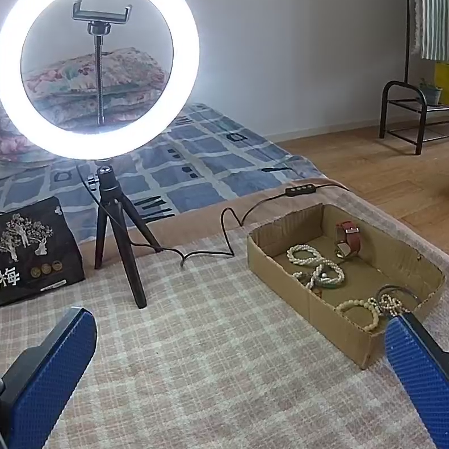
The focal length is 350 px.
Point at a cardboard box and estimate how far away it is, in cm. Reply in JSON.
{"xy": [385, 261], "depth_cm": 50.3}
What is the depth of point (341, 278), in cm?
49.2
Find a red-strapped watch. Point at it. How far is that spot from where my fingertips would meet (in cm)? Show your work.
Where the fingertips would meet: at (236, 304), depth: about 13.1 cm
Red-strapped watch: at (348, 238), depth: about 51.0 cm
Forward = object depth - fingertip depth = 51.0 - 13.1 = 37.9 cm
Right of the fingertips: about 16.8 cm
Down from the fingertips: about 0.2 cm
Total distance = sqrt(forward^2 + right^2 + down^2) = sqrt(37.9^2 + 16.8^2 + 0.2^2) = 41.5 cm
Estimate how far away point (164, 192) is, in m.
0.842
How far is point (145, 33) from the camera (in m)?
1.461
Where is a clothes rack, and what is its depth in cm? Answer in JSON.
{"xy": [414, 105], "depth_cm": 182.1}
